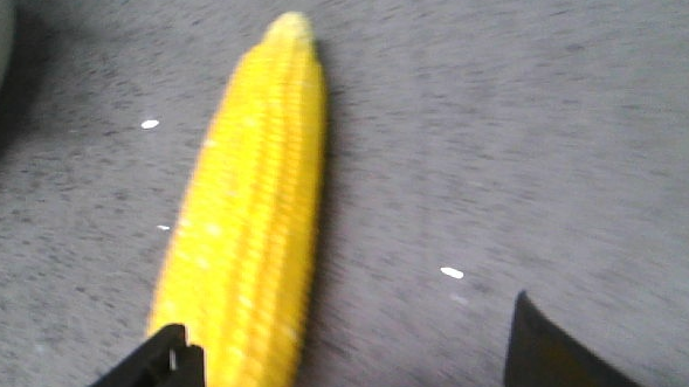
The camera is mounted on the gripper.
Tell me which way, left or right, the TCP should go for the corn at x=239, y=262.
left
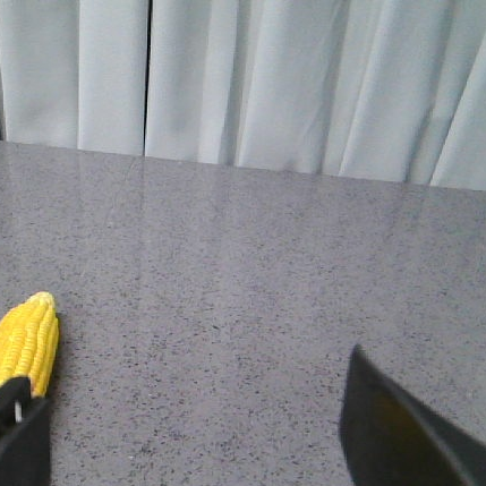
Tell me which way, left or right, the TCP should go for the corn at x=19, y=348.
left
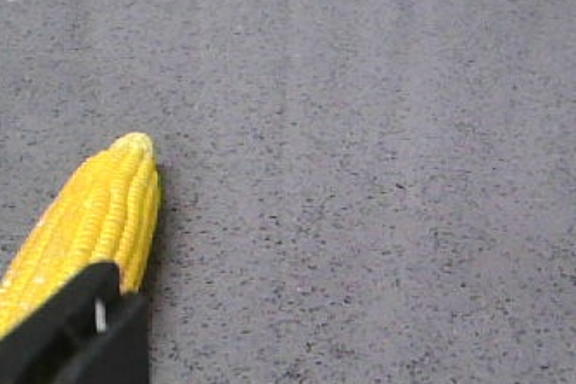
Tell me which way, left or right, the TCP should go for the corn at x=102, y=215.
left
